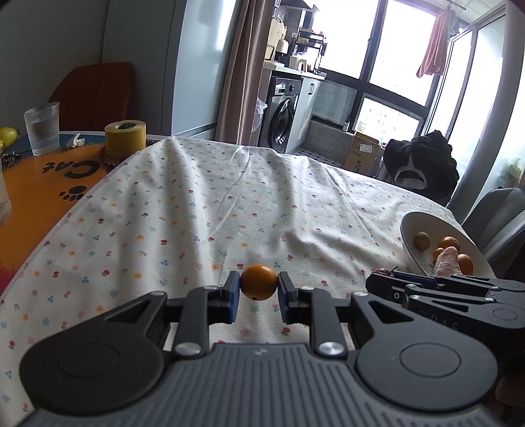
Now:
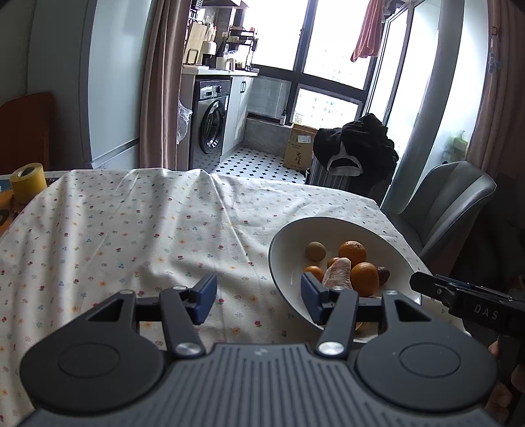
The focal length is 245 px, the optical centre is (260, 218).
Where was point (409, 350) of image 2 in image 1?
on the gripper
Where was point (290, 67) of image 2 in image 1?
[357, 75]
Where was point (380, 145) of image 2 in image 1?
[445, 163]
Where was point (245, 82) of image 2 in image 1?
[313, 84]
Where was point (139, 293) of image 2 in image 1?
[288, 257]
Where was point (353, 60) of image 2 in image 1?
[419, 75]
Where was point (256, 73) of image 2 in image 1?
[323, 77]
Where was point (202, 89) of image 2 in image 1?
[277, 86]
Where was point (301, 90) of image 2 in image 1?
[365, 100]
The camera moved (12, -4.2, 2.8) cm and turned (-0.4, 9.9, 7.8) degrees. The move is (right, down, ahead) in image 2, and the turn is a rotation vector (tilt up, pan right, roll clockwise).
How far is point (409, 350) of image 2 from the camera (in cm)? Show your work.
Match in image 1: it moves with the camera, so can't triangulate
Depth by eye: about 5.1 cm
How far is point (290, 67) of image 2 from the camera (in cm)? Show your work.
Match in image 1: (357, 75)
Lens distortion: too large to triangulate
Depth by eye: about 231.2 cm
